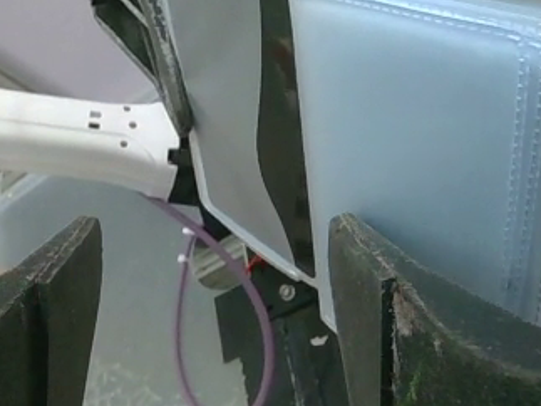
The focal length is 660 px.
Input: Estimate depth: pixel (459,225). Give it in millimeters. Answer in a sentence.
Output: It's roughly 120mm from the lens.
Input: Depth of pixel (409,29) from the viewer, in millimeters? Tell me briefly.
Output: About 111mm.
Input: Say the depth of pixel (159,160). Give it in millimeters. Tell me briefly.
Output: About 496mm.
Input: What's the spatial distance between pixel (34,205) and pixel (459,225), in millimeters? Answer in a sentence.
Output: They're about 875mm apart.
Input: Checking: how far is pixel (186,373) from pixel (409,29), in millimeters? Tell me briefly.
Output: Estimated: 544mm.
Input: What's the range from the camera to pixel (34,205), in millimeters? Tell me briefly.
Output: Around 914mm.
